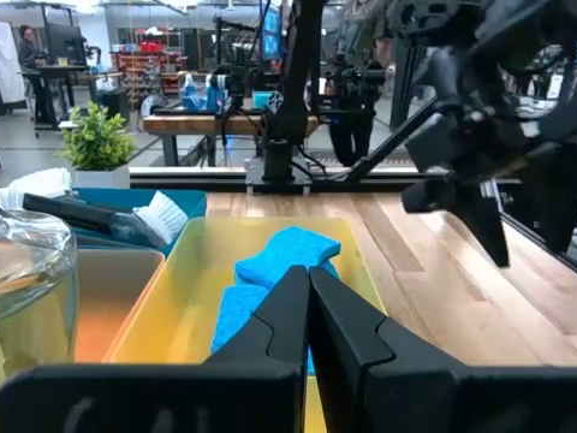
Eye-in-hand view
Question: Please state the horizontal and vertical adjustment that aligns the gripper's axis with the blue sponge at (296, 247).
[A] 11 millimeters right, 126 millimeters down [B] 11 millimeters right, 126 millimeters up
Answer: A

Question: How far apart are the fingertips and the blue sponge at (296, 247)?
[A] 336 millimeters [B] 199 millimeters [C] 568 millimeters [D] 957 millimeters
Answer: A

